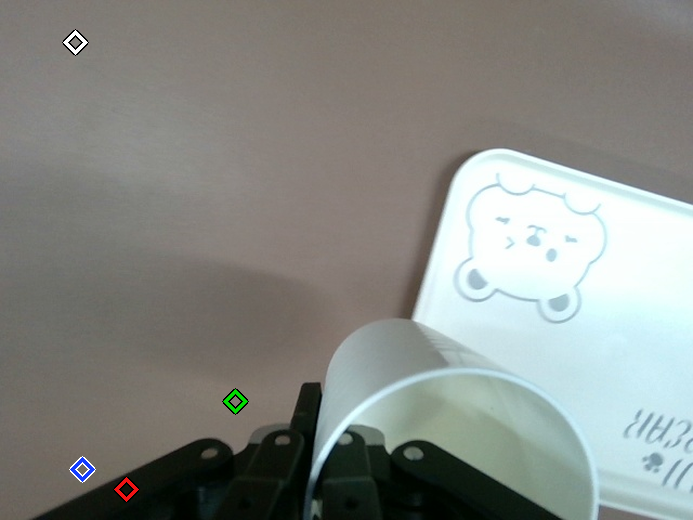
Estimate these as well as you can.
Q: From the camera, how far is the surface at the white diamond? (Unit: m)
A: 0.271 m
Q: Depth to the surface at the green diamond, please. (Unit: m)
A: 0.294 m
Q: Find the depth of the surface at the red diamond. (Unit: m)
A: 0.096 m
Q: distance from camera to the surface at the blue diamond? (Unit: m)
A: 0.294 m
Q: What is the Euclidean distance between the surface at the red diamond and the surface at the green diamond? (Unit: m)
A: 0.206 m
